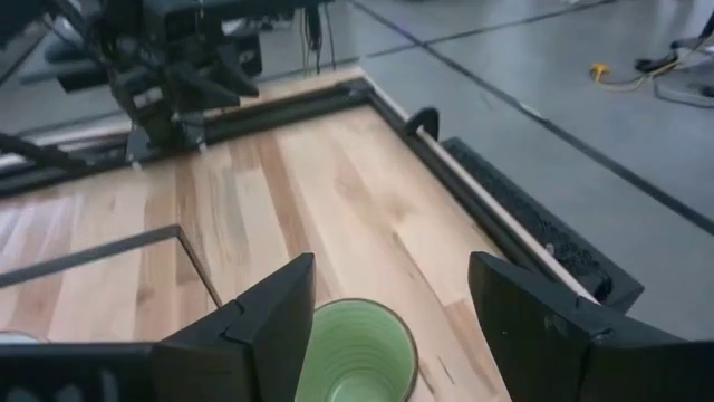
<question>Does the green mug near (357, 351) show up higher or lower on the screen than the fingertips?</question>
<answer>The green mug near (357, 351) is lower in the image.</answer>
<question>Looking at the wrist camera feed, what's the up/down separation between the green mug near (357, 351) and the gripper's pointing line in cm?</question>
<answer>14.7 centimeters down.</answer>
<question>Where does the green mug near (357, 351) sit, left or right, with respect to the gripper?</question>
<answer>The answer is left.</answer>
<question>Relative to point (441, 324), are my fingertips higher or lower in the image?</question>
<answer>In the image, the fingertips appear higher than point (441, 324).</answer>
